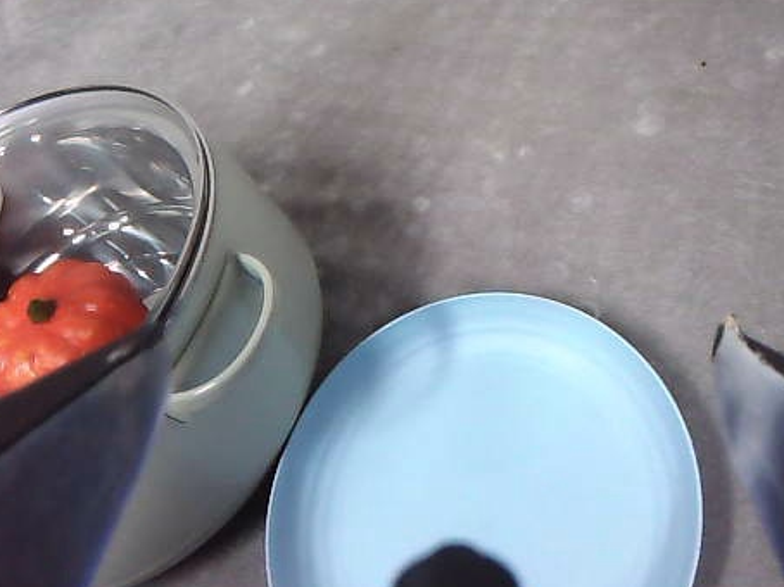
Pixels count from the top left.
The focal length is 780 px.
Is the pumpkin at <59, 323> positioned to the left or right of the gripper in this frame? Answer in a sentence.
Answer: Aligning the TCP with the pumpkin at <59, 323> requires a shift to the left.
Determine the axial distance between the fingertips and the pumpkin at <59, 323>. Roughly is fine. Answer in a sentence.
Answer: Along the gripper's pointing direction, the pumpkin at <59, 323> lies ahead of the fingertips by 8in.
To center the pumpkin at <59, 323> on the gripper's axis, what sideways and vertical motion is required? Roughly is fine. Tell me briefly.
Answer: The gripper should go 7in left and 5in down.
